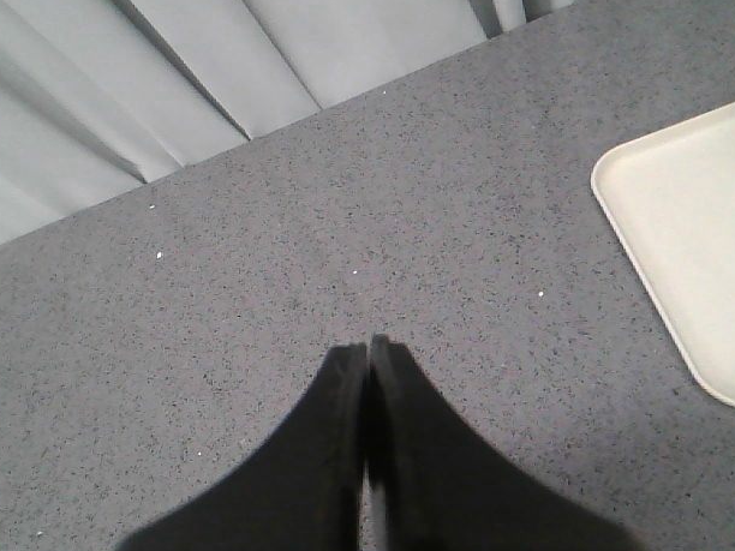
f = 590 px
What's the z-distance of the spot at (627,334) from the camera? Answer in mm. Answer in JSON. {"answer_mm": 399}
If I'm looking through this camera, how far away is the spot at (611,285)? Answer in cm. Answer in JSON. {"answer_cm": 42.0}
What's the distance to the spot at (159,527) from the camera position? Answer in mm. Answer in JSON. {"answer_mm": 62}
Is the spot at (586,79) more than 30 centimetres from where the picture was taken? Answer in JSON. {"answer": true}
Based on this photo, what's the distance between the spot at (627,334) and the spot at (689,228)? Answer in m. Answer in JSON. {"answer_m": 0.092}
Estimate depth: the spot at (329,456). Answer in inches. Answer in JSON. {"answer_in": 3.0}
